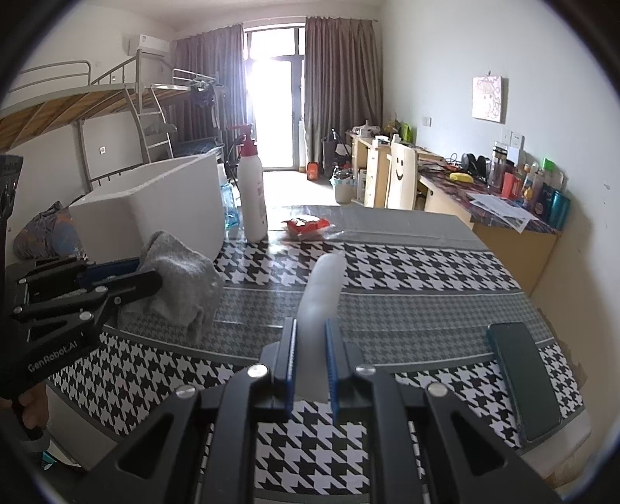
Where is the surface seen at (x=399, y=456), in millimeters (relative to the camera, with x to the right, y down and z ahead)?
(21, 46, 40)

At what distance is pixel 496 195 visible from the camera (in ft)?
2.481

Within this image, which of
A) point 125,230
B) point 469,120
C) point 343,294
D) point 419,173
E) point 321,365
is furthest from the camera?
point 469,120

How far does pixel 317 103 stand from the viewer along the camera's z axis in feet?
9.760

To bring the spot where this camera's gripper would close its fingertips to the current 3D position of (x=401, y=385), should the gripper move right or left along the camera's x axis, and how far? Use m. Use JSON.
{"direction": "right", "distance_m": 0.031}

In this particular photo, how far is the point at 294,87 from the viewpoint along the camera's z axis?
2965mm

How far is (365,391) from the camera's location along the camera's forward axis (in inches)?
2.79

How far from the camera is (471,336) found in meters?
0.229

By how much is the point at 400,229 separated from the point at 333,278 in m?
0.343

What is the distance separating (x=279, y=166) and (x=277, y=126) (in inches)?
27.28

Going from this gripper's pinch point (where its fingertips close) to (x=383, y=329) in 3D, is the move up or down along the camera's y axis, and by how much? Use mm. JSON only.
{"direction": "down", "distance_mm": 36}

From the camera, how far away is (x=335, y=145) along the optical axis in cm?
294.6

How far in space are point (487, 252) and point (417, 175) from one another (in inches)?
24.97

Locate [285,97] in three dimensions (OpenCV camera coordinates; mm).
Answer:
(-390, -2630, 3066)

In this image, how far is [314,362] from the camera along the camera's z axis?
11.2 centimetres

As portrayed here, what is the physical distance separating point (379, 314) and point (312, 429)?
0.154 meters

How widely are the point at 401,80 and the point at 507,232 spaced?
2.631 meters

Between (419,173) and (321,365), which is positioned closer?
(321,365)

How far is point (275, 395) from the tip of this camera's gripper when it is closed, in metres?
0.060

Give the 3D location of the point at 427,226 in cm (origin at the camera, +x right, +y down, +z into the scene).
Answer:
(24.8, -8.0, 45.9)

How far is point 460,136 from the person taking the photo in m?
1.249

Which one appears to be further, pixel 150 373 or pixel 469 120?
pixel 469 120

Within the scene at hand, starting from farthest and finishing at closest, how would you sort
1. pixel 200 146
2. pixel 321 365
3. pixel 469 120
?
pixel 200 146 > pixel 469 120 > pixel 321 365

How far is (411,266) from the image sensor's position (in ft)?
1.138

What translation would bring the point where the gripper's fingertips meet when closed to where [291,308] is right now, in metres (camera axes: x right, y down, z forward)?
(-0.024, 0.015, 0.149)

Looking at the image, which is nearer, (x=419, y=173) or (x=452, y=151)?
(x=419, y=173)

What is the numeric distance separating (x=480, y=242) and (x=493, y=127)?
43.78 inches
